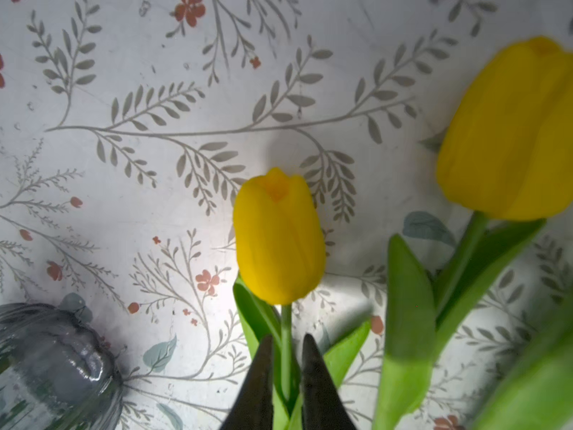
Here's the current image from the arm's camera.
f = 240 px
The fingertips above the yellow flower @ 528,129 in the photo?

No.

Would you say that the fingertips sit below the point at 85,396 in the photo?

No.

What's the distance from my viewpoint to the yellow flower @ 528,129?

5.6 centimetres or so.

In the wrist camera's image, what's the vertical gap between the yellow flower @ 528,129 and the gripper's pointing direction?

Roughly 7.9 centimetres up.

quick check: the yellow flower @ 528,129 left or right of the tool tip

It's right for the yellow flower @ 528,129.

